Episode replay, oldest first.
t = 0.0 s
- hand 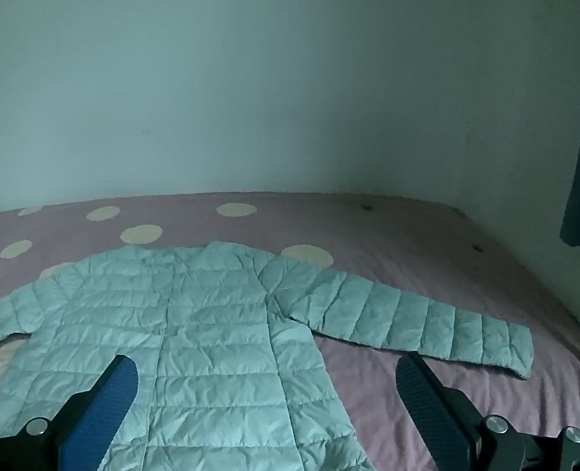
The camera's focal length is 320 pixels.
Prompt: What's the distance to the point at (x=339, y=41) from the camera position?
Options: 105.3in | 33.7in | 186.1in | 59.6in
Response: 33.7in

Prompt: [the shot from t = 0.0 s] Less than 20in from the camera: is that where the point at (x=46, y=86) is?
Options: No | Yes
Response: No

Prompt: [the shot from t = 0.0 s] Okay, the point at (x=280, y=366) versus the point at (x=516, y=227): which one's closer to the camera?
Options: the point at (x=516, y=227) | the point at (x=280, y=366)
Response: the point at (x=280, y=366)

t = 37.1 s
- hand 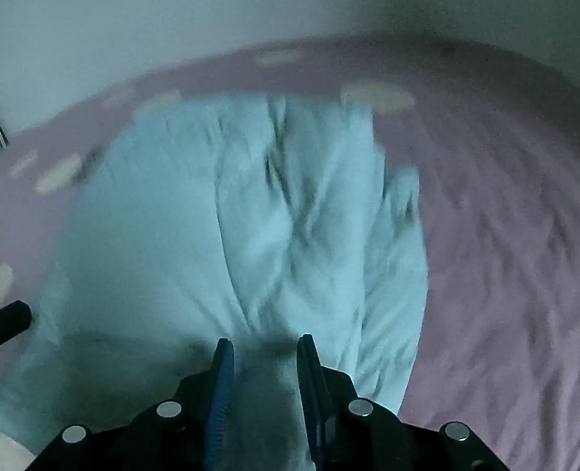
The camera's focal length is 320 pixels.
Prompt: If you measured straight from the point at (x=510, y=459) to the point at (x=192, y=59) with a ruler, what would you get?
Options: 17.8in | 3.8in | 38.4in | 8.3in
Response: 38.4in

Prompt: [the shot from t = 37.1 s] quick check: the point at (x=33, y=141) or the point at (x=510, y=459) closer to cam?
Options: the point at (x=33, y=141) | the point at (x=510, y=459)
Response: the point at (x=510, y=459)

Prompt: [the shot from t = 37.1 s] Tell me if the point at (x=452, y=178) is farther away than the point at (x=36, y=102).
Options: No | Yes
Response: No

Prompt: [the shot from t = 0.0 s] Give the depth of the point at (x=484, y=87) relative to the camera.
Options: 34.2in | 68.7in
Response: 34.2in

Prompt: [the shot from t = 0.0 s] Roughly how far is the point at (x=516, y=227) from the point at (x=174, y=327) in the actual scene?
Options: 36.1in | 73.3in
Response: 36.1in

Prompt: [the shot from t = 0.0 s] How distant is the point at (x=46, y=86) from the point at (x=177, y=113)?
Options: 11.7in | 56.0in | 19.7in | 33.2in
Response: 19.7in

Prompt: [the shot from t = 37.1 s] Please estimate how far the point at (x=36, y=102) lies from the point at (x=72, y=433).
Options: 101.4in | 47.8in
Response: 47.8in

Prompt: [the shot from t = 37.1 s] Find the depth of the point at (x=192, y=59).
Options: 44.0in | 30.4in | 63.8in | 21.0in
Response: 30.4in

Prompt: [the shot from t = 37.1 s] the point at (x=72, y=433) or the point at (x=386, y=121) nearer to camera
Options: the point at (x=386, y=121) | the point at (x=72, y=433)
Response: the point at (x=72, y=433)

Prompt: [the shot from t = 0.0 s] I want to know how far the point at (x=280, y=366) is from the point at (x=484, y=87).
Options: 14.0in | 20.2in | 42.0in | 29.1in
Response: 42.0in

